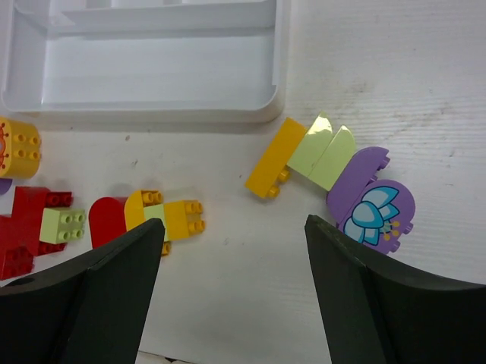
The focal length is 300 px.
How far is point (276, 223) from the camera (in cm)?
26.2
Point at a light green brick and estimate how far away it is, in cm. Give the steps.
Pixel: (63, 223)
Opposite edges: (60, 243), (65, 207)
Apparent size = √((65 − 60)² + (243 − 207)²) = 36 px
Actual size ≈ 3.4 cm
Depth = focal length × actual size / apparent size = 300 × 3.4 / 36 = 28.3 cm
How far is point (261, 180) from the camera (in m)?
0.238
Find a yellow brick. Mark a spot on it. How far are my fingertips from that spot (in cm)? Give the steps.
Where the fingertips would meet: at (233, 223), depth ≈ 14.9 cm
Yellow brick: at (270, 170), depth ≈ 23.6 cm
Ahead = object depth − fingertip depth = 23.6 − 14.9 = 8.7 cm
Right of the fingertips ≈ 2.6 cm
Down from the fingertips ≈ -3.0 cm
Distance = √(ahead² + right² + down²) = √(8.7² + 2.6² + (-3.0)²) = 9.6 cm
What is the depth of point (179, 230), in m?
0.249
